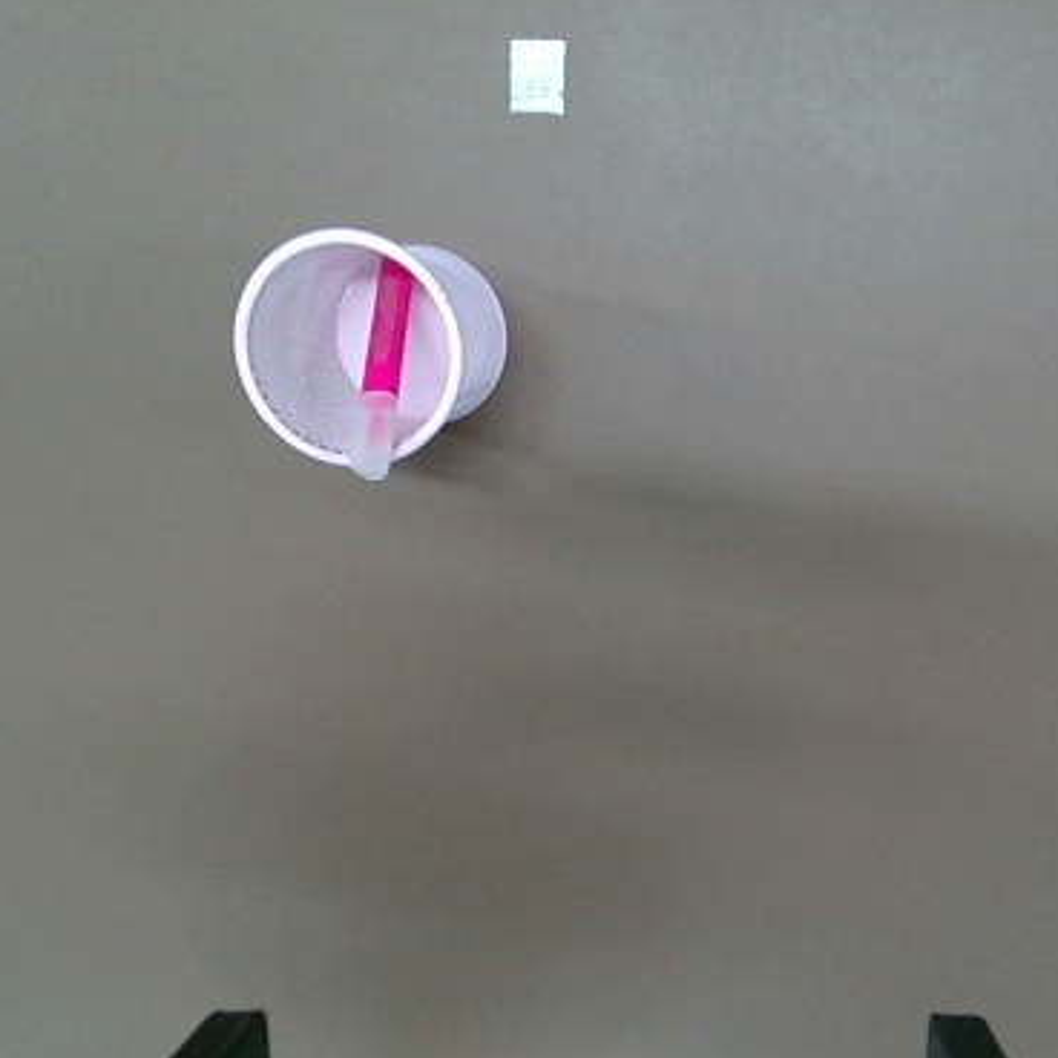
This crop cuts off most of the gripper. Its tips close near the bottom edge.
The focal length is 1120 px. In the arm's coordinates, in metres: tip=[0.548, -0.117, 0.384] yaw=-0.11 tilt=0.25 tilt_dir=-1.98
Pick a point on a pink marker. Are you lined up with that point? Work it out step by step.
Pink marker: pixel (380, 389)
Where the gripper would land: (711, 485)
Error right in the image: about -0.129 m
Error up in the image: about 0.057 m
Image right, in the arm's axes = (cos(yaw), sin(yaw)) = (cos(-0.11), sin(-0.11)) = (0.994, -0.110)
Image up, in the arm's axes = (-sin(yaw), cos(yaw)) = (0.110, 0.994)
Move = error right * image right + error up * image up = -0.129 * (0.994, -0.110) + 0.057 * (0.110, 0.994) = (-0.122, 0.071) m
New position = tip + move = (0.548, -0.117) + (-0.122, 0.071) = (0.426, -0.046) m
Distance to move = sqrt((-0.122)^2 + 0.071^2) = 0.141 m
Lined up (within 0.02 m)? 0.141 >= 0.02, so no
